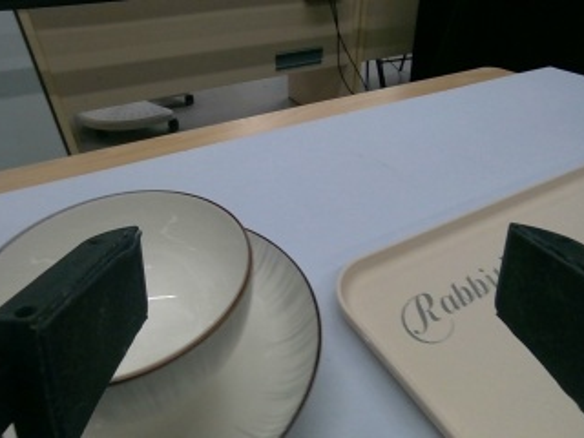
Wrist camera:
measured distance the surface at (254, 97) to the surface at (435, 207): 1.992 m
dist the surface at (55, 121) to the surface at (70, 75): 0.148 m
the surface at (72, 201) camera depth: 0.329 m
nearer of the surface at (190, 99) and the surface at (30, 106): the surface at (30, 106)
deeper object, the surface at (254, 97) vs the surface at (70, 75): the surface at (254, 97)
